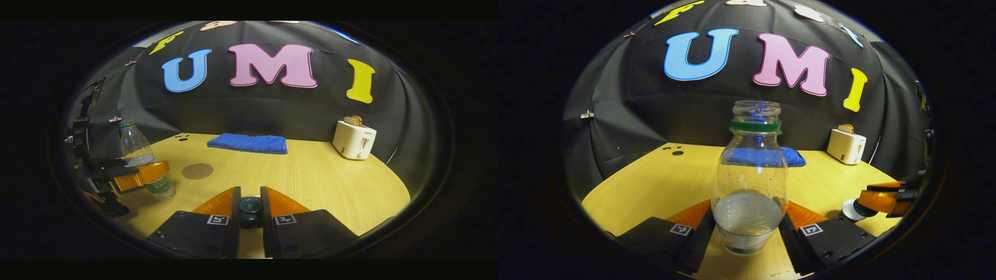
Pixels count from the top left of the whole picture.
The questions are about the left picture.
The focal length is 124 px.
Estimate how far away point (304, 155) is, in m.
0.478
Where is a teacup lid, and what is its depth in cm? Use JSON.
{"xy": [250, 208], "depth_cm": 10.4}
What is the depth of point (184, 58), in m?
0.461
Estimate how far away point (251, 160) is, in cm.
44.9
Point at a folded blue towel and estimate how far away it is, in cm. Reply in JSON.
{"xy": [247, 142], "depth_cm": 57.6}
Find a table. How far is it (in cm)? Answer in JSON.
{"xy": [331, 182], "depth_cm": 28.7}
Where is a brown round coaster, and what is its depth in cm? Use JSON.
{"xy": [197, 171], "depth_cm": 37.1}
